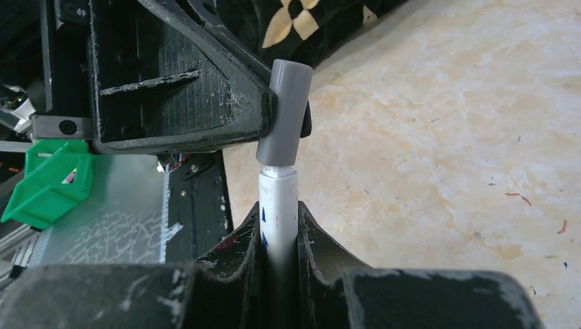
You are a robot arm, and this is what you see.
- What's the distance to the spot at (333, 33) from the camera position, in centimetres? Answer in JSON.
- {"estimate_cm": 51.1}
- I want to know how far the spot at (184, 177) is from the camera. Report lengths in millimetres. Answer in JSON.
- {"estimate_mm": 546}
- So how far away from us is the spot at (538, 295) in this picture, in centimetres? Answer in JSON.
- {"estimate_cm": 23.9}
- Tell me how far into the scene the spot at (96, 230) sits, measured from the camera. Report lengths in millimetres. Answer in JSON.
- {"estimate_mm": 586}
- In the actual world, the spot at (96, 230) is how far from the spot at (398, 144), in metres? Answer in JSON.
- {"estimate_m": 0.586}
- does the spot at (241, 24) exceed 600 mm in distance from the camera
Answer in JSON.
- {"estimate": false}
